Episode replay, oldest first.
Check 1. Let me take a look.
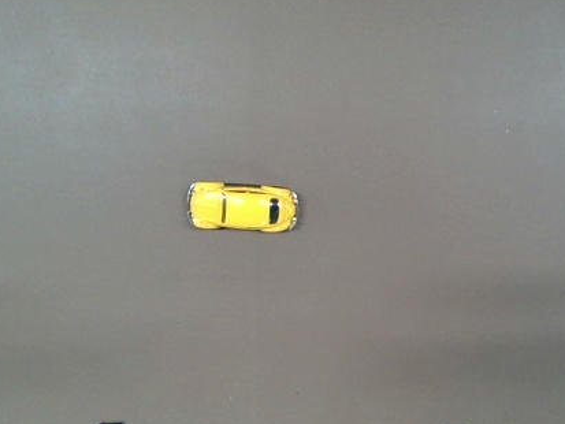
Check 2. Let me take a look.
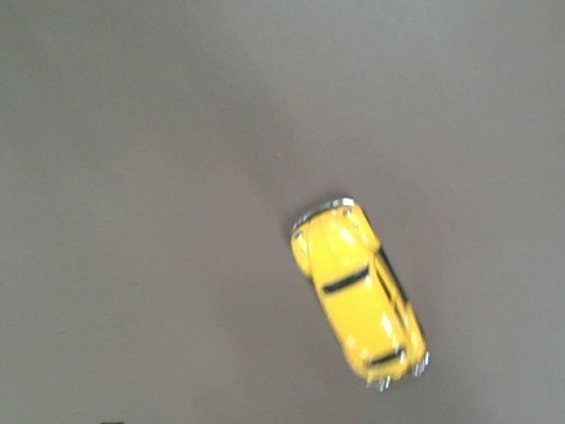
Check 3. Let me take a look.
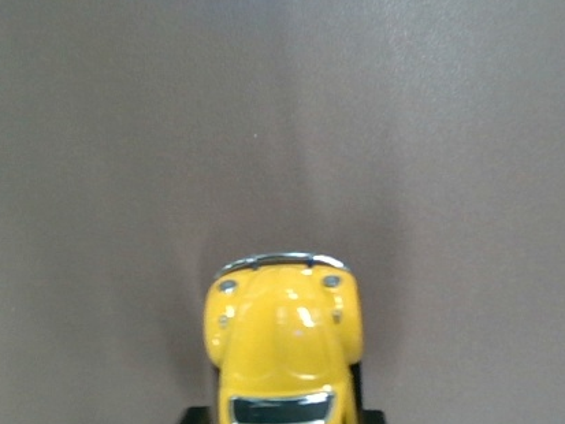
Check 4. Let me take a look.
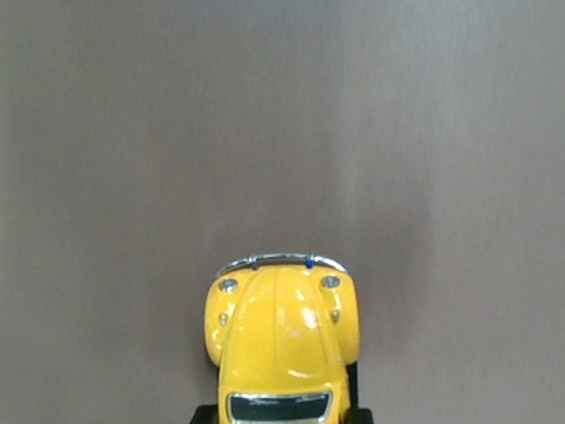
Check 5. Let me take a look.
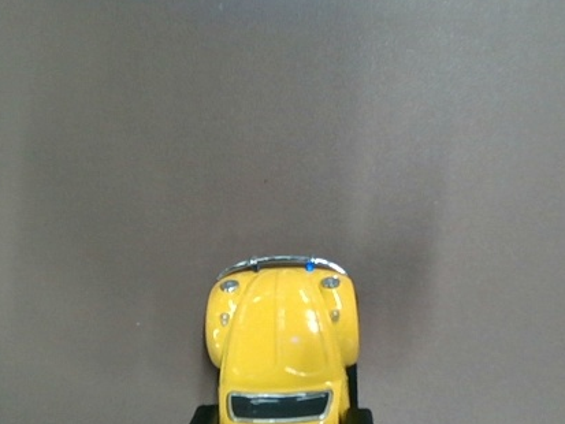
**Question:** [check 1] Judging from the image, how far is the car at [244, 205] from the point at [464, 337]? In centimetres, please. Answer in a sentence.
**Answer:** The point at [464, 337] lies at a distance from the car at [244, 205] of about 27.6cm.

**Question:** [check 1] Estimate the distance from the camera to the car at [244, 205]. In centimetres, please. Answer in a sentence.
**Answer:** Relative to the camera, the car at [244, 205] sits at a depth of 52.2cm.

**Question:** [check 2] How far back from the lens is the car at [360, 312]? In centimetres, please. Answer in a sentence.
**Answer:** Measured from the camera, the car at [360, 312] is 28.1cm away.

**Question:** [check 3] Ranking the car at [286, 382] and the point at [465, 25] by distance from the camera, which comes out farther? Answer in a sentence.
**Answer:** Between the car at [286, 382] and the point at [465, 25], the one lying at greater depth is the point at [465, 25].

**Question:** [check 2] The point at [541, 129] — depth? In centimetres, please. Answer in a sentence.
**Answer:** The point at [541, 129] appears at a camera distance of 28.5cm.

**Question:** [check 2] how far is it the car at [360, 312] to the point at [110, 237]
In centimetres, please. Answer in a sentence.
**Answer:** As the crow flies, the car at [360, 312] to the point at [110, 237] is 16.7cm.

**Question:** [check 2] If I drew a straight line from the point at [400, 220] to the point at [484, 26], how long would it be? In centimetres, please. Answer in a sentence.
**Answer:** The straight-line distance between the point at [400, 220] and the point at [484, 26] is 11.6cm.

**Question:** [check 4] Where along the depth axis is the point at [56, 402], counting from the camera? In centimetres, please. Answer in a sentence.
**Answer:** The point at [56, 402] sits 17.8cm from the camera.

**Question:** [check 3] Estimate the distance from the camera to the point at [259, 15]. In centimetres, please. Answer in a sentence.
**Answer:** The depth of the point at [259, 15] is 17.0cm.

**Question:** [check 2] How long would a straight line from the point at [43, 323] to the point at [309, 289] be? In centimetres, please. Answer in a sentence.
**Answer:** The actual distance between the point at [43, 323] and the point at [309, 289] is close to 18.2cm.

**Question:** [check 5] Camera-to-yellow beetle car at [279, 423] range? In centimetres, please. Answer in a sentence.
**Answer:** The range from the camera to the yellow beetle car at [279, 423] is 14.1cm.

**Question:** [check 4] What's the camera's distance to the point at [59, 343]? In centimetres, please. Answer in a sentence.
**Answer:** The camera sees the point at [59, 343] at a depth of 17.8cm.

